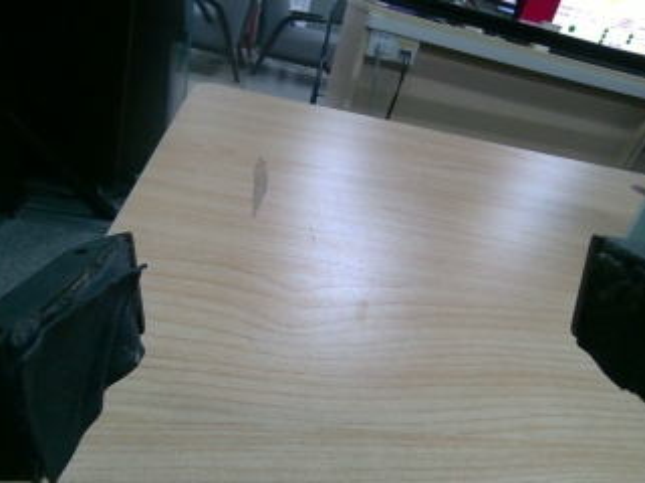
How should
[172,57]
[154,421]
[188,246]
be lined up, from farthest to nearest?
[172,57], [188,246], [154,421]

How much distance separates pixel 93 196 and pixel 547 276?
1.195 metres

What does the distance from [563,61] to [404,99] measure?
1.630 feet

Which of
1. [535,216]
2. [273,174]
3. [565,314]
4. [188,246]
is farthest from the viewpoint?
[535,216]

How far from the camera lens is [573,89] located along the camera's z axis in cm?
145.0

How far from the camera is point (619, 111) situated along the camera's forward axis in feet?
4.841

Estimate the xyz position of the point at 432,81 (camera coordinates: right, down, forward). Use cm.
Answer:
(37.1, -54.4, 148.7)

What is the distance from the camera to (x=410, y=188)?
1.174 ft

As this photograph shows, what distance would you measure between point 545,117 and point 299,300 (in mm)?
1588

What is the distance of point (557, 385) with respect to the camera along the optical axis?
0.196 m

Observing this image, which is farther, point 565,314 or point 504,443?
point 565,314

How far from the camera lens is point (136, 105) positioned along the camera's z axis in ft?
4.042

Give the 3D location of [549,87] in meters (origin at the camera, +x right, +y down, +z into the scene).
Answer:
(0.749, -0.510, 1.455)

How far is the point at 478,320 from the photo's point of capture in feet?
0.729

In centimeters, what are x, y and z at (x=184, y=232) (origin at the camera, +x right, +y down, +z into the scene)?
(-7.1, -0.5, 22.1)

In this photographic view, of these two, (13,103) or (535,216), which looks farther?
(13,103)

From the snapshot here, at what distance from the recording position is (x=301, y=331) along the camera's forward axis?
0.183 metres

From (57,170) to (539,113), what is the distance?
1504mm

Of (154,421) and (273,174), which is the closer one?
(154,421)

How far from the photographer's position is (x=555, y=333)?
231 mm

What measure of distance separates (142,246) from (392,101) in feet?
4.766

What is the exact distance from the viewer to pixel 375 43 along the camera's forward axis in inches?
56.21

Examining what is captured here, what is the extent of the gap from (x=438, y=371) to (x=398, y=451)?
0.154ft
